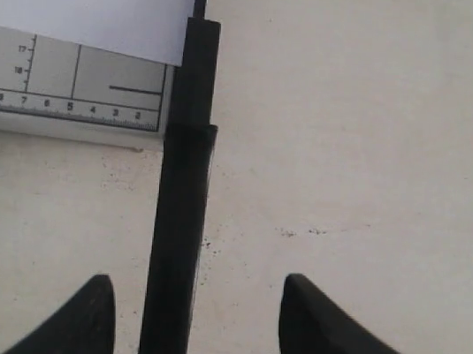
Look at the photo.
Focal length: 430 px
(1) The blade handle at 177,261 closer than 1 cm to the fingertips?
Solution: No.
